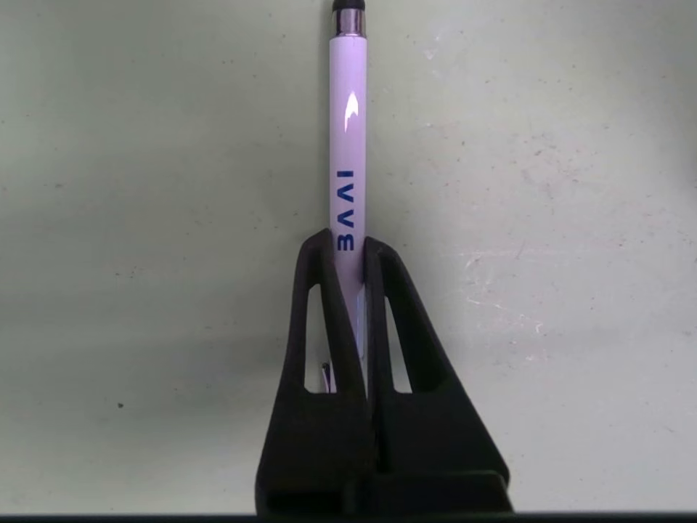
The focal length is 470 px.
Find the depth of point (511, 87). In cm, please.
12.2

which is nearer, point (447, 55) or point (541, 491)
point (447, 55)

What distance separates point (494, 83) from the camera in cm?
12.2

